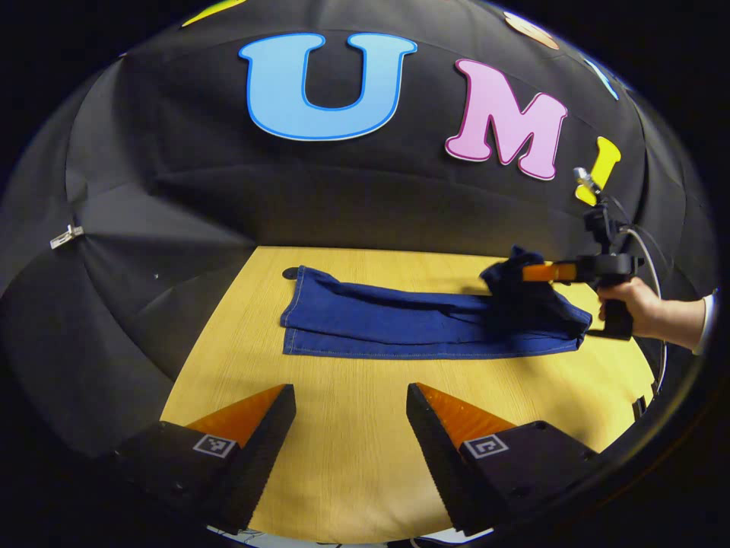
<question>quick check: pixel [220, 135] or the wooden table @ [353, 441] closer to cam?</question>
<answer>the wooden table @ [353, 441]</answer>
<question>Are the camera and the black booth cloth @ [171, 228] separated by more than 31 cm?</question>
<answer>yes</answer>
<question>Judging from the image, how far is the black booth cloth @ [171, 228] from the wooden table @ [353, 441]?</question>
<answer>approximately 63.6 cm</answer>
